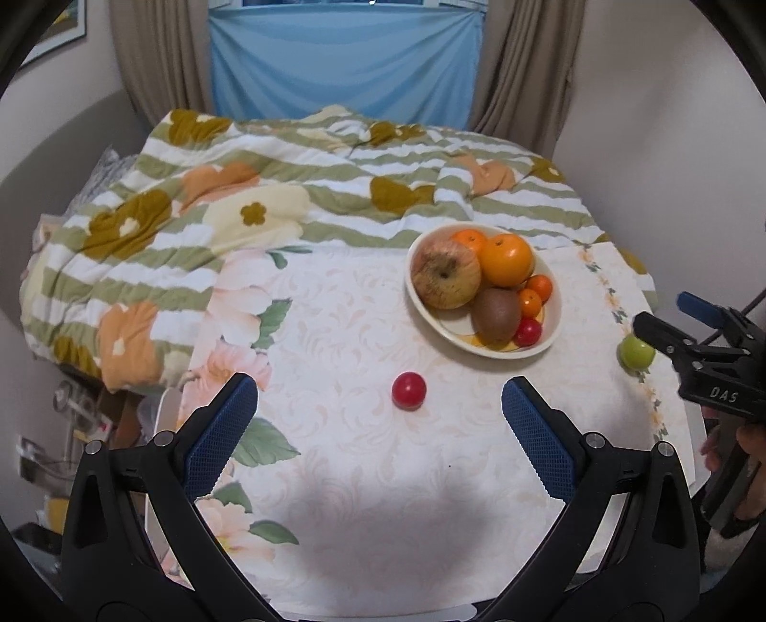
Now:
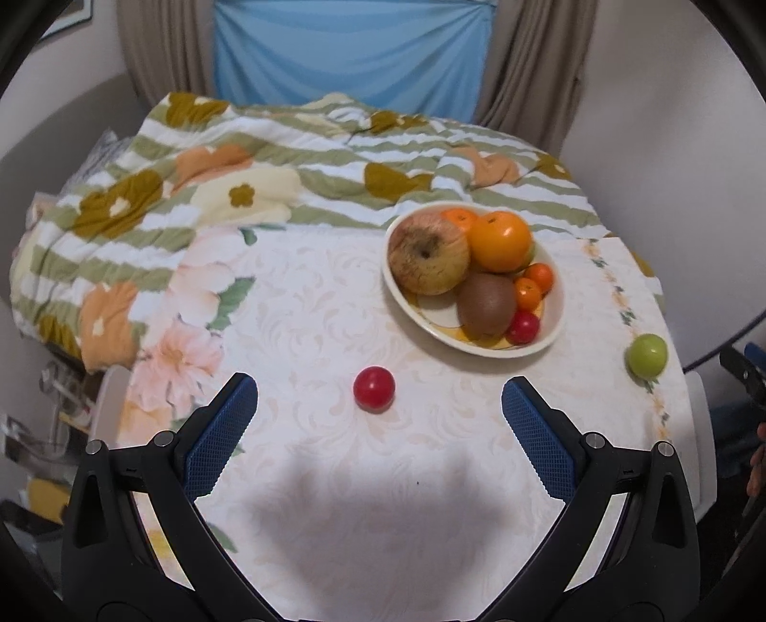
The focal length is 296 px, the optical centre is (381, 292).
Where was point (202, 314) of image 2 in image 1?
[245, 335]
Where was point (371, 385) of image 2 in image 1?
[407, 388]
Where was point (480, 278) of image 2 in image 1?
[491, 292]
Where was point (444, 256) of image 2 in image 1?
[461, 277]
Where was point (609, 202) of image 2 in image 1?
[602, 201]
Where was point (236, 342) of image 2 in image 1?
[281, 359]
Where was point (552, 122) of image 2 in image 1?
[544, 125]
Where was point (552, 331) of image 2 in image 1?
[552, 333]
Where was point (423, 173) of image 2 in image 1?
[425, 185]
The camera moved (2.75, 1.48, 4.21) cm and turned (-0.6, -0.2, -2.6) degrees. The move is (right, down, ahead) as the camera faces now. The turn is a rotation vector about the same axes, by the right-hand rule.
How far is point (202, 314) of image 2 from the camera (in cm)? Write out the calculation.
Same point in image 1: (245, 335)
Lens distortion: too large to triangulate
Estimated depth ~ 24.7 cm
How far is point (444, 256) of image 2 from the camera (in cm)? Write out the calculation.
Same point in image 1: (461, 277)
Lens distortion: small
Corrected for the turn = (461, 277) rotated by (0.6, 0.2, 2.6) degrees = (463, 278)
Shift in y = 278 - 256 = 22 px
Pixels from centre = 278 - 292 = -14 px
Depth = (focal length * move down - pixels from centre * move ahead) / shift = (296 * 1.48 - (-14) * 4.21) / 22 = (438.08 - (-58.94)) / 22 = 497.02 / 22 = 22.6 cm
